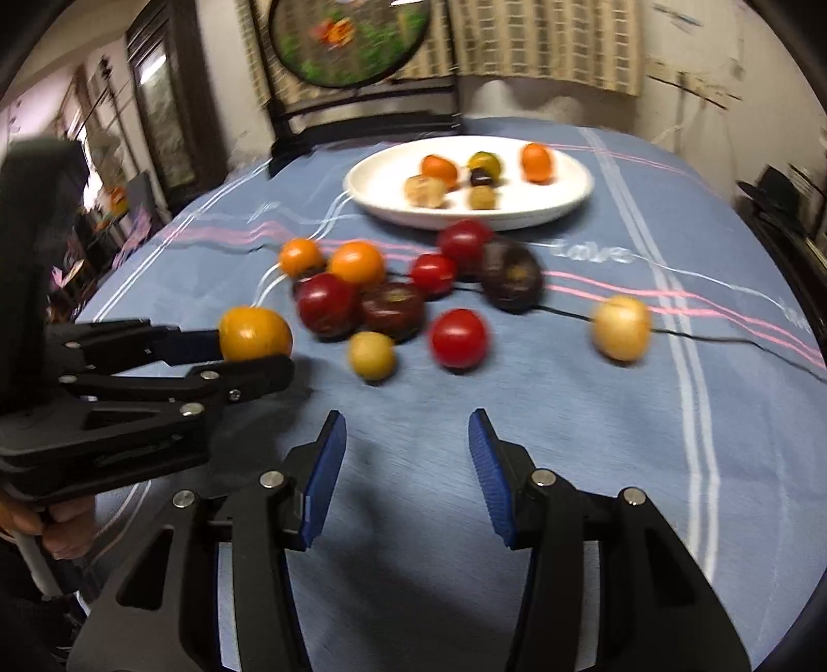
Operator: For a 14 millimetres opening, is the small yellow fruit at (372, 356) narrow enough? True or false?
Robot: false
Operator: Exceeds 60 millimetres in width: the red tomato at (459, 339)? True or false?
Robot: false
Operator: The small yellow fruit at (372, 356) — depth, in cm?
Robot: roughly 16.2 centimetres
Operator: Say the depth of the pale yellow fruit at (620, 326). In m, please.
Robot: roughly 0.140 metres
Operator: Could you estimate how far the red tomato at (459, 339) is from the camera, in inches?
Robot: roughly 6.2 inches
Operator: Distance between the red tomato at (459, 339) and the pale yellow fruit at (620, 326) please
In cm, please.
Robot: roughly 8.8 centimetres
